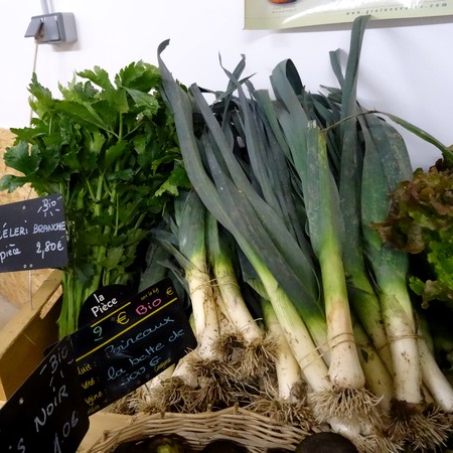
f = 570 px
The longest measurement of the electrical outlet box near <52, 28> is around 10.4 centimetres.
